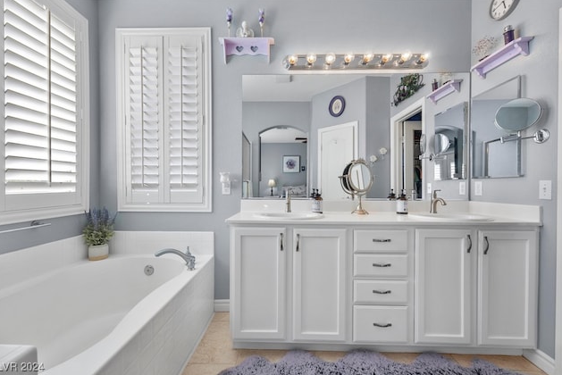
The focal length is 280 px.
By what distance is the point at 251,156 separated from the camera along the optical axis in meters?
2.36

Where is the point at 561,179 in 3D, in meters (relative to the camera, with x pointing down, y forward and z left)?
(-0.05, 1.55, -1.55)

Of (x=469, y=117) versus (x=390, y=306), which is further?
(x=469, y=117)

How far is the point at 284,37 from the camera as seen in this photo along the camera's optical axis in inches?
92.4

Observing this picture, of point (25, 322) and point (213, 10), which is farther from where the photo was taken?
point (213, 10)

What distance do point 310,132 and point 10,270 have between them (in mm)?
2161

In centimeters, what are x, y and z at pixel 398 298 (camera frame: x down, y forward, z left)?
(70, 175, -73)

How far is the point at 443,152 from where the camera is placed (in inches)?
91.0

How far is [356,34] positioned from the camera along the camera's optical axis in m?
2.34

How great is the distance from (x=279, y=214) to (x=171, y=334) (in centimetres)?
104

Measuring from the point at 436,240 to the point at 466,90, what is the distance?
1.37 m

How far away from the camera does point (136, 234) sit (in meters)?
2.39

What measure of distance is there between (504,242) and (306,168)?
55.2 inches

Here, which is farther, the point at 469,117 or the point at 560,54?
the point at 469,117

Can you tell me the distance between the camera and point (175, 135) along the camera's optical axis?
92.6 inches

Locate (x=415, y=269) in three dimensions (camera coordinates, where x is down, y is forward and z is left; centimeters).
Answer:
(51, 174, -84)

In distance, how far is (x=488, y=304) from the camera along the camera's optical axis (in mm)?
1733

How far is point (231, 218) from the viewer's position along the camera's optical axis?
1828 millimetres

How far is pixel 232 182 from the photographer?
239 centimetres

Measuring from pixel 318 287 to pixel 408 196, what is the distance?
114 centimetres

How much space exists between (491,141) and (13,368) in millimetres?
2648
